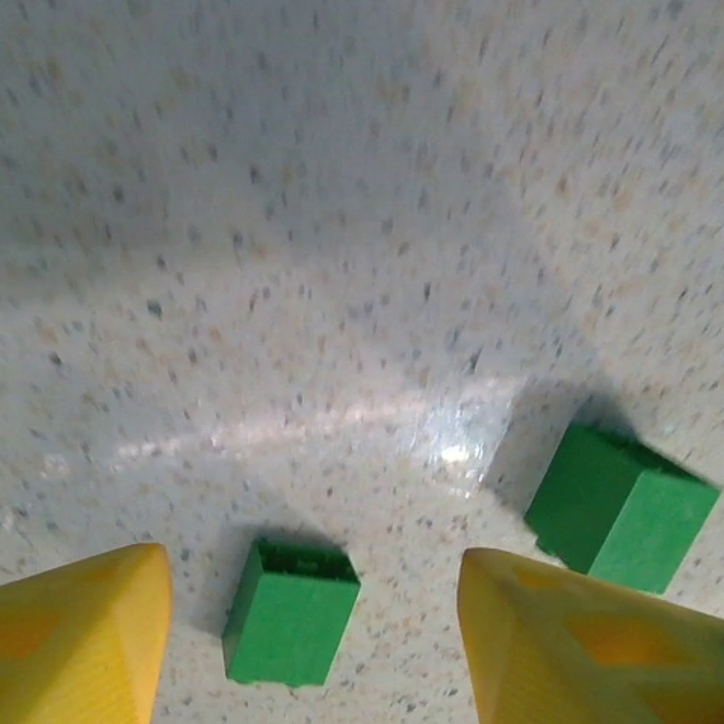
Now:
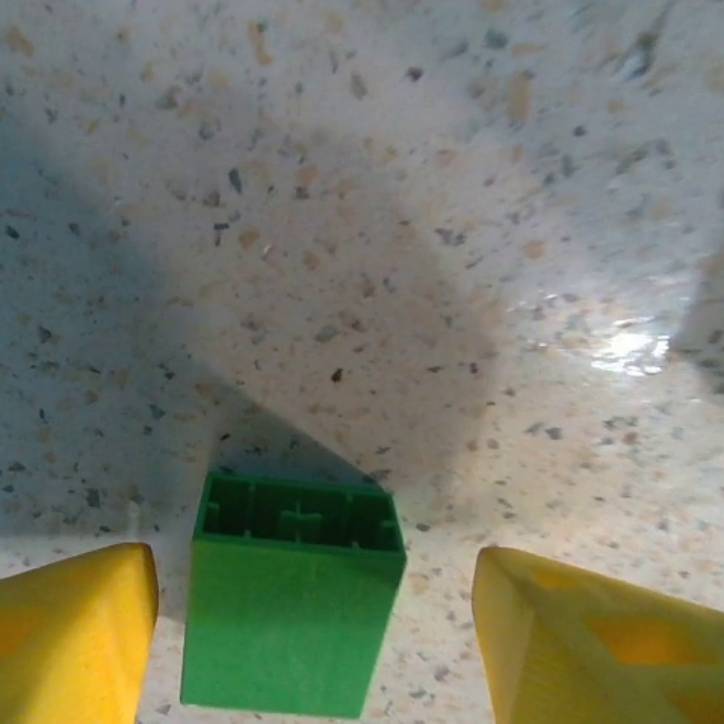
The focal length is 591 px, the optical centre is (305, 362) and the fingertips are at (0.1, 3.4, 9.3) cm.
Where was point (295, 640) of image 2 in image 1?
[299, 635]
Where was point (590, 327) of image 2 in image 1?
[448, 473]
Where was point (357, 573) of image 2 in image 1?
[337, 594]
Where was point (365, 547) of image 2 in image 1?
[341, 580]
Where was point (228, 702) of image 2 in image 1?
[255, 675]
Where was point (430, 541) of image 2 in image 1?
[364, 582]
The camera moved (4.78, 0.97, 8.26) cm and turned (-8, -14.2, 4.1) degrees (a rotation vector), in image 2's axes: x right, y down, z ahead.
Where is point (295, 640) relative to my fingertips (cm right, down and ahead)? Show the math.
Same point in image 1: (299, 635)
Lens distortion: small
Without the rotation = (299, 635) rotated by (8, 14.2, -4.1) degrees = (461, 542)
Shift in x = 461 − 295 = 166 px
Pixels from centre = 461 − 305 = 156 px
Depth = (focal length × move right − pixels from centre × move ahead) ÷ shift = (591 × 4.78 − 156 × 8.26) ÷ 166 = (2824.98 − 1288.56) ÷ 166 = 1536.42 ÷ 166 = 9.3 cm
Right of the camera = (x − centre x) × depth ÷ focal length = (295 − 305) × 9.3 ÷ 591 = -0.2 cm
Down from the camera = (y − centre y) × depth ÷ focal length = (640 − 362) × 9.3 ÷ 591 = 4.4 cm
Offset = (right, down, depth) − fingertips = (-0.2, 4.4, 9.3) − (0.1, 3.4, 9.3) = (-0.3, 1.0, 0.0) cm
Between the fingers? yes
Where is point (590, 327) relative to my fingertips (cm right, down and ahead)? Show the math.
Same point in image 1: (448, 473)
Lens distortion: small
Without the rotation = (448, 473) rotated by (8, 14.2, -4.1) degrees = (618, 379)
Shift in y = 379 − 327 = 52 px
Pixels from centre = 379 − 362 = 17 px
Depth = (focal length × move down − pixels from centre × move ahead) ÷ shift = (591 × 0.97 − 17 × 8.26) ÷ 52 = (573.27 − 140.42) ÷ 52 = 432.85 ÷ 52 = 8.3 cm
Right of the camera = (x − centre x) × depth ÷ focal length = (590 − 305) × 8.3 ÷ 591 = 4.0 cm
Down from the camera = (y − centre y) × depth ÷ focal length = (327 − 362) × 8.3 ÷ 591 = -0.5 cm
Offset = (right, down, depth) − fingertips = (4.0, -0.5, 8.3) − (0.1, 3.4, 9.3) = (3.9, -3.9, -1.0) cm
Between the fingers? no
